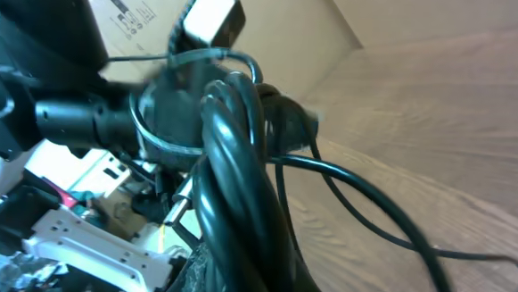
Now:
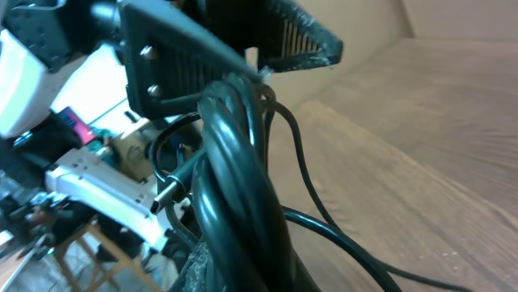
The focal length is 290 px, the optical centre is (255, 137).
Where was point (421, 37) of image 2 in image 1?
[367, 46]
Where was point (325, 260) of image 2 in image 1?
[320, 281]
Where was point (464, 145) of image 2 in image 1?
[423, 139]
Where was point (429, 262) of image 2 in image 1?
[414, 261]
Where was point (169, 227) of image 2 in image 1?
[158, 286]
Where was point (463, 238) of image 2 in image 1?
[440, 230]
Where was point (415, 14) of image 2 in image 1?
[357, 28]
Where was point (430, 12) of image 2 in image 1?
[369, 24]
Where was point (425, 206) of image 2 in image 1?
[401, 206]
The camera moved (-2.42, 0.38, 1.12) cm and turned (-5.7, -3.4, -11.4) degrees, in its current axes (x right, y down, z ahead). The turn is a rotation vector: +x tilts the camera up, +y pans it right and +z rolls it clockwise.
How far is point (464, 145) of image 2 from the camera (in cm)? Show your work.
In image 1: (423, 139)
Lens distortion: small
Corrected for the turn = (423, 139) rotated by (5.7, 3.4, 11.4) degrees = (445, 146)
Parallax in x = 445 - 464 = -19 px
Pixels from centre = 445 - 255 = 190 px
Depth = (focal length * move right - pixels from centre * move ahead) / parallax = (290 * (-2.42) - 190 * 1.12) / (-19) = (-701.8 - 212.8) / (-19) = -914.6 / (-19) = 48.1 cm
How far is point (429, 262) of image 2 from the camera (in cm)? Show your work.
In image 1: (414, 261)
Lens distortion: small
Corrected for the turn = (414, 261) rotated by (5.7, 3.4, 11.4) degrees = (405, 261)
Parallax in x = 405 - 429 = -24 px
Pixels from centre = 405 - 255 = 150 px
Depth = (focal length * move right - pixels from centre * move ahead) / parallax = (290 * (-2.42) - 150 * 1.12) / (-24) = (-701.8 - 168) / (-24) = -869.8 / (-24) = 36.2 cm
